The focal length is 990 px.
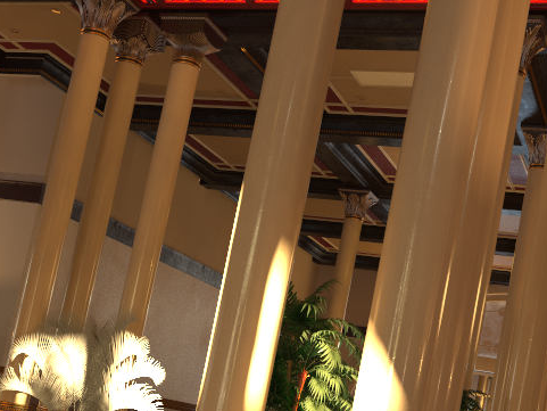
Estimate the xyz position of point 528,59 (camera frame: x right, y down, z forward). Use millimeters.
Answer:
(2713, -1537, 10858)

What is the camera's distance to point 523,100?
13.1 meters

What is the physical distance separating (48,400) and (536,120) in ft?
24.4

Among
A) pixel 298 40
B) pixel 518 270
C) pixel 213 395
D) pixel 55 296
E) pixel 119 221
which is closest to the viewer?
pixel 213 395

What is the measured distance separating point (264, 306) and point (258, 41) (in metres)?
8.18

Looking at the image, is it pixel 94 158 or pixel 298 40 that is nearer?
pixel 298 40

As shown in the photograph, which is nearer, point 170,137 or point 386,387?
point 386,387

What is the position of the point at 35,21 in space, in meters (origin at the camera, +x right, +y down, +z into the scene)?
(-3.42, -2.61, 14.36)

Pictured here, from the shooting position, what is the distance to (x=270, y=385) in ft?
18.2

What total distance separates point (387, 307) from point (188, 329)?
55.3 ft

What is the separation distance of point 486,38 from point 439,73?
12.2 inches

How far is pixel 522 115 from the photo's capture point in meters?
13.6

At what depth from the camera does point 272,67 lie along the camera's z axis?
5327mm

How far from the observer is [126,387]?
10.9 m

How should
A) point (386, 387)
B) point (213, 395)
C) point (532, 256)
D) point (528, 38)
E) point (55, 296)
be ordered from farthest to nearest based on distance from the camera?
point (55, 296) → point (528, 38) → point (532, 256) → point (213, 395) → point (386, 387)

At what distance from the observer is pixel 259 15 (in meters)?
12.5

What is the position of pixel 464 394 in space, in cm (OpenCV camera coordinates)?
(189, 184, 952)

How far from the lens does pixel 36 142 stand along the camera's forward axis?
53.5 feet

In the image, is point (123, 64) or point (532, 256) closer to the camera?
point (532, 256)

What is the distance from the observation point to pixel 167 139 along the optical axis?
12.1 metres

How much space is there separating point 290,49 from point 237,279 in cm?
124

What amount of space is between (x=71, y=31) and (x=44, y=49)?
45.5 inches

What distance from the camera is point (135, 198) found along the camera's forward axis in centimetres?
1878
